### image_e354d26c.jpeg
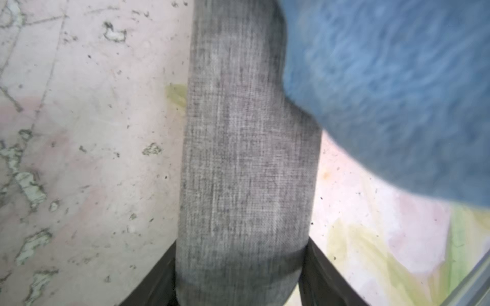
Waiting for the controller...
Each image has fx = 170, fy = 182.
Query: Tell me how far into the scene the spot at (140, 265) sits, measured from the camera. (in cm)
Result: around 9.3 centimeters
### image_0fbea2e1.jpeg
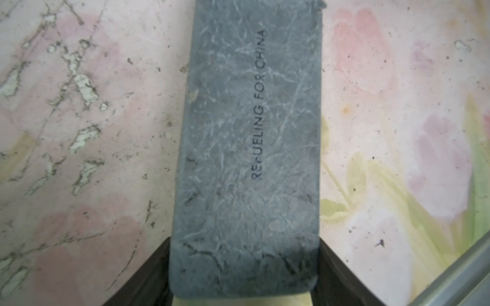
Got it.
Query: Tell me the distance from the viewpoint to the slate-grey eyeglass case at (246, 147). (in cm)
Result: around 7.5 centimeters
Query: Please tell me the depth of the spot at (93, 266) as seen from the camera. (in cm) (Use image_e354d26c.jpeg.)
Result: around 8.8 centimeters
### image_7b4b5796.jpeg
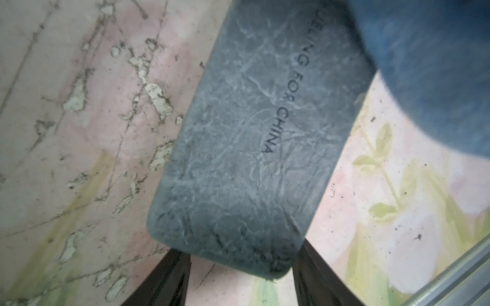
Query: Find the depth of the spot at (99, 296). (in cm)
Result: around 9.2 centimeters
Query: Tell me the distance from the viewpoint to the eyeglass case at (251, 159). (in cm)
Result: around 6.6 centimeters
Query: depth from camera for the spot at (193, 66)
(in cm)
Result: around 9.0 centimeters
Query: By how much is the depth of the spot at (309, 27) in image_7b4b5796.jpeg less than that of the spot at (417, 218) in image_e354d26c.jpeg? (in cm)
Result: 7.0 centimeters
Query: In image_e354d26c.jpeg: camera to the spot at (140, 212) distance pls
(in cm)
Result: around 9.4 centimeters
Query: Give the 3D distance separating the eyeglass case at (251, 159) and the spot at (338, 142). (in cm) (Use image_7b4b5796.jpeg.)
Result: around 3.6 centimeters
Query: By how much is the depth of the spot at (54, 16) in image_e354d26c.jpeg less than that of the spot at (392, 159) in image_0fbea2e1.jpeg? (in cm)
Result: 3.8 centimeters
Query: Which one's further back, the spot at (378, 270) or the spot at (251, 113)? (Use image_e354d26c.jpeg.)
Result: the spot at (378, 270)
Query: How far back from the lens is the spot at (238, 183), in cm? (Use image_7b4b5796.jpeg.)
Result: around 6.7 centimeters
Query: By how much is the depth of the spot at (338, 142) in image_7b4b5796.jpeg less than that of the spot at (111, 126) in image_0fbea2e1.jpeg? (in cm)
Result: 2.8 centimeters
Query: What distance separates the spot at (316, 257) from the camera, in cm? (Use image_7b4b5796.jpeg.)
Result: around 7.3 centimeters
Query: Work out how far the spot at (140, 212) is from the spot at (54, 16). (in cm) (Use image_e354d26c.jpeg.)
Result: around 10.8 centimeters
